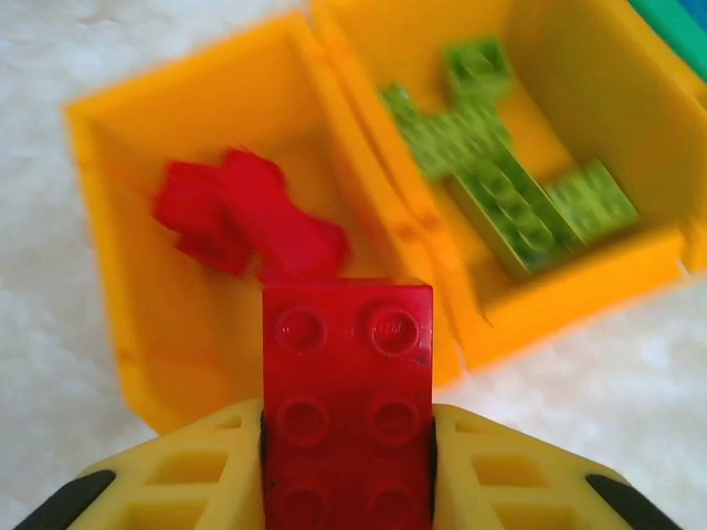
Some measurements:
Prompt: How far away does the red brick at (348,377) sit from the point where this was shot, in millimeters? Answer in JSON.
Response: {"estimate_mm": 79}

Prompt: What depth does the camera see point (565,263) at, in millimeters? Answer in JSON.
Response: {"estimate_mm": 212}

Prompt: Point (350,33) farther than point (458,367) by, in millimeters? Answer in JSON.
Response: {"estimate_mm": 30}

